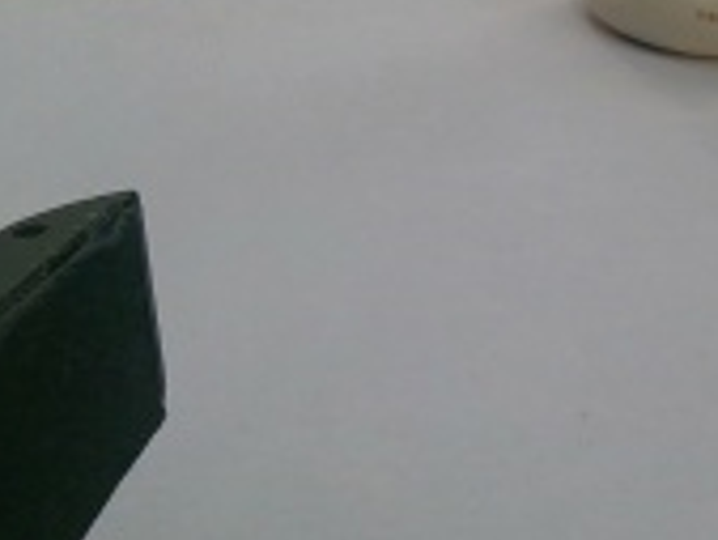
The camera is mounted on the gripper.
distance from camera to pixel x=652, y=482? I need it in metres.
0.190 m or so.
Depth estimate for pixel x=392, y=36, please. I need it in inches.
Pixel x=392, y=36 sits about 15.1 in away.
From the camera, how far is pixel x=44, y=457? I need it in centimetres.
It's roughly 7.8 cm from the lens.
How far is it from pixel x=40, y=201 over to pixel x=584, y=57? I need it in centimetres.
It's about 21.8 cm.
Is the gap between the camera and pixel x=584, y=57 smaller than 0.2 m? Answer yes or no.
No
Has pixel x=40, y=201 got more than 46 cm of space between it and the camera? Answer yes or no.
No
